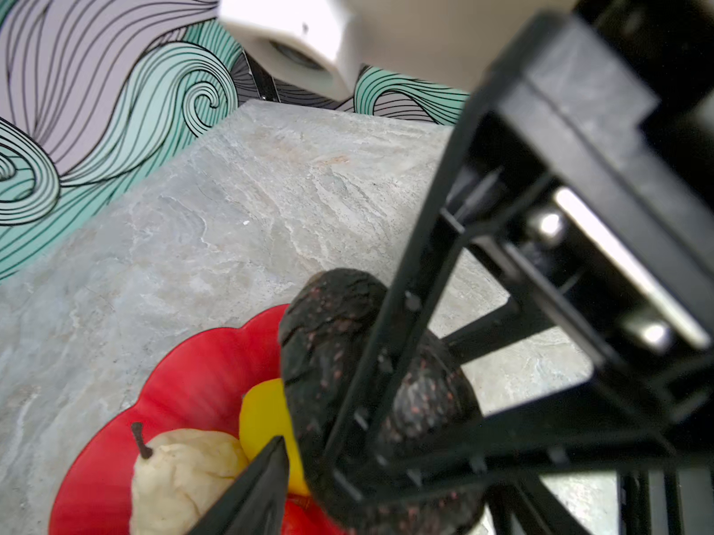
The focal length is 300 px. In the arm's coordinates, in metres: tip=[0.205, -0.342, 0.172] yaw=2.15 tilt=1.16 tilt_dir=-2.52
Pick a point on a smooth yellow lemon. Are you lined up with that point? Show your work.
Smooth yellow lemon: at (264, 415)
Where the gripper would land, going straight down: (408, 497)
Error right in the picture ≈ -0.094 m
Error up in the picture ≈ 0.040 m
Picture right, in the arm's axes = (cos(yaw), sin(yaw)) = (cos(2.15), sin(2.15)) = (-0.547, 0.837)
Picture up, in the arm's axes = (-sin(yaw), cos(yaw)) = (-0.837, -0.547)
Move = error right · picture right + error up · picture up = -0.094 · (-0.547, 0.837) + 0.040 · (-0.837, -0.547) = (0.018, -0.101) m
Goal = tip + move = (0.205, -0.342) + (0.018, -0.101) = (0.223, -0.443) m
Length of the move = √(0.018² + (-0.101)²) = 0.103 m
Lined up (within 0.02 m)? 0.103 ≥ 0.02, so no
